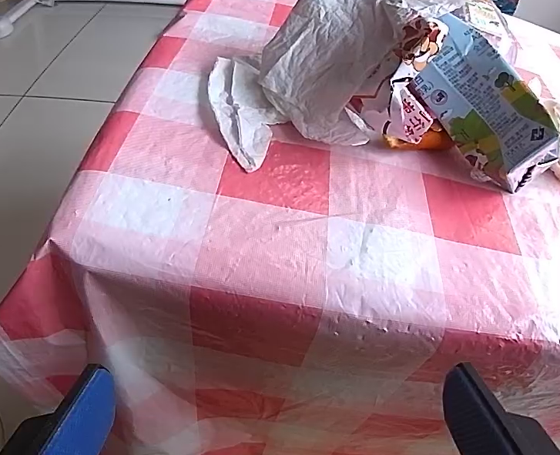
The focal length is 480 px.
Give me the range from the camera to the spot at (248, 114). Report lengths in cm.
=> 27 cm
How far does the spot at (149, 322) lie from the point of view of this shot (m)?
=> 0.21 m
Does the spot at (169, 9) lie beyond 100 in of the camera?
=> no
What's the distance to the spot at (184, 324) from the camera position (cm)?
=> 21 cm
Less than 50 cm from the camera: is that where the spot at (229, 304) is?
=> yes
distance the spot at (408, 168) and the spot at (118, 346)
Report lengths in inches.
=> 7 in
